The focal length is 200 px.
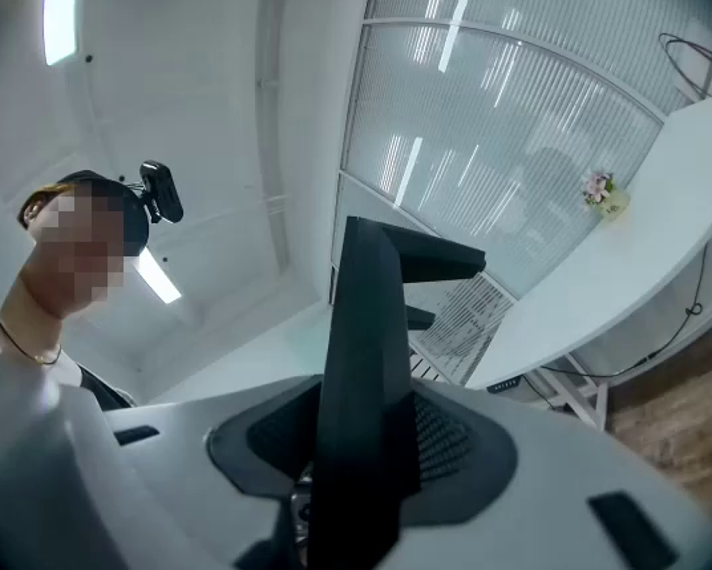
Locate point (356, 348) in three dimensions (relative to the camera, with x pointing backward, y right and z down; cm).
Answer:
(-9.6, 0.0, 3.1)

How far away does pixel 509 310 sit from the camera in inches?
36.48

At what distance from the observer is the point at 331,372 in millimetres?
90

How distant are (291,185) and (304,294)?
1674mm

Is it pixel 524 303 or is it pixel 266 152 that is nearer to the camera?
pixel 524 303

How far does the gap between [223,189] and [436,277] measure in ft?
8.107

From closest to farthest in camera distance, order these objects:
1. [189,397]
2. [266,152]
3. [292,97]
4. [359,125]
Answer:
[359,125]
[292,97]
[266,152]
[189,397]

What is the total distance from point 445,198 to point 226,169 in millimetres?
2098

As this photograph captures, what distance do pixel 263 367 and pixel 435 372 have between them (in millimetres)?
2123

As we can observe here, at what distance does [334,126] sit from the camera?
1291 mm

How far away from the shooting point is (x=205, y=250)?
211.9cm

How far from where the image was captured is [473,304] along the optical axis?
113.2 centimetres

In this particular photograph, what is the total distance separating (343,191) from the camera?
5.189ft

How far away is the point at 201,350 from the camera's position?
254.1 centimetres

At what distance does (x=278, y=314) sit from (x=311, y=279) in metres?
0.757

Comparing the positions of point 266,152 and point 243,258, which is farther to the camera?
point 243,258

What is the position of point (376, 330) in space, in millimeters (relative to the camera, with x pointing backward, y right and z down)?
(-100, 10, 23)

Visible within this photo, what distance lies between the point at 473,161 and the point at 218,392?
346.8cm

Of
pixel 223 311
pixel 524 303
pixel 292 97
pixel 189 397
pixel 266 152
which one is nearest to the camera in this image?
pixel 524 303

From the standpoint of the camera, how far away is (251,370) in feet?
7.983

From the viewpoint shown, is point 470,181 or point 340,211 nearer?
point 470,181

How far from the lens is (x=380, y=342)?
0.322 feet

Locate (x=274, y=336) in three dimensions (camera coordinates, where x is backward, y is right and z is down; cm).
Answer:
(-274.7, -117.7, 74.9)
